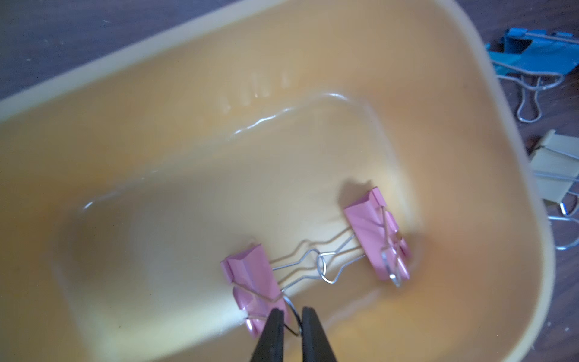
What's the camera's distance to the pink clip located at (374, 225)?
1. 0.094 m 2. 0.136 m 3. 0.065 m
2. 0.136 m
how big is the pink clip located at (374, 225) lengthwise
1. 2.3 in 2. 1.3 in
1. 2.3 in
